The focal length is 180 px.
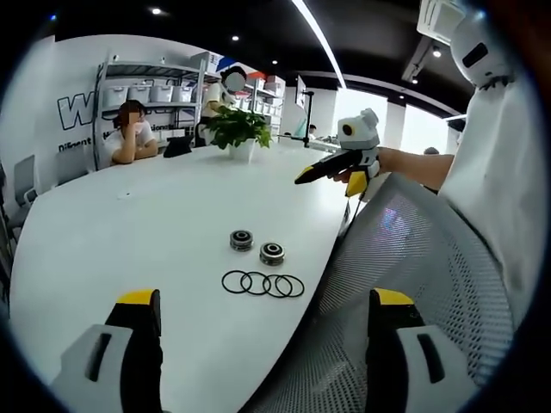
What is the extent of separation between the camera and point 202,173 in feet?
2.314

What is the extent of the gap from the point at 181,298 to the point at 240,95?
425.2cm

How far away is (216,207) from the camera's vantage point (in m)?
0.446

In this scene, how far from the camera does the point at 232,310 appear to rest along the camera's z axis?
0.203 m

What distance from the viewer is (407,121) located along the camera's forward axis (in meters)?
3.918

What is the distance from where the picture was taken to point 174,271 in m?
0.242

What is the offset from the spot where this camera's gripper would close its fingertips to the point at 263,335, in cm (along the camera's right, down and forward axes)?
(-1.3, 9.0, 6.0)

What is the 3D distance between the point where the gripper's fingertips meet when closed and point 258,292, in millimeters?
135

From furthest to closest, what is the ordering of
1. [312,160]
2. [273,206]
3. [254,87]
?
1. [254,87]
2. [312,160]
3. [273,206]

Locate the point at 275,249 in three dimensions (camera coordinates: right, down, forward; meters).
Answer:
(0.007, 0.068, 0.295)

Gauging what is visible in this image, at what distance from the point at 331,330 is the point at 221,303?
144 mm

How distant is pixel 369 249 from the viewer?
0.249 meters

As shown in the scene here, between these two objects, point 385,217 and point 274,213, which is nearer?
point 385,217

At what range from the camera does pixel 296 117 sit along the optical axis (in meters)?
5.428

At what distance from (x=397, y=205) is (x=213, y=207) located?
40.6cm

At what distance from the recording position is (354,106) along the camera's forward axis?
4.607 metres

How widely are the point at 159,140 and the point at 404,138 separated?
6141mm

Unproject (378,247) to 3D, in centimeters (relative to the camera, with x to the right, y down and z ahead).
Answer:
(15.9, 5.7, 23.4)

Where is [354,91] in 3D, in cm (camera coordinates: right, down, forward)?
(260.9, -370.8, 442.1)

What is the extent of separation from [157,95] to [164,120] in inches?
35.67

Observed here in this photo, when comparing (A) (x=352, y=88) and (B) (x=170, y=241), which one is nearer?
(B) (x=170, y=241)

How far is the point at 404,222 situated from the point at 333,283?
14.7cm

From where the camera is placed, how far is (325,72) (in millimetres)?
3889

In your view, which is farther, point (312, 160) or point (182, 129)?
point (182, 129)

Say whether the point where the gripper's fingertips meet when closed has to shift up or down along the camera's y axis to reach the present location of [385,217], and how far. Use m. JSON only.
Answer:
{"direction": "up", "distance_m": 0.044}

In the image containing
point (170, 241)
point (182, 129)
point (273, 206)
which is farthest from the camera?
point (182, 129)

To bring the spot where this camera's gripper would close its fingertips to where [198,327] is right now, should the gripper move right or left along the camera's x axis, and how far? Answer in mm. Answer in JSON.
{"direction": "left", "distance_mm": 91}
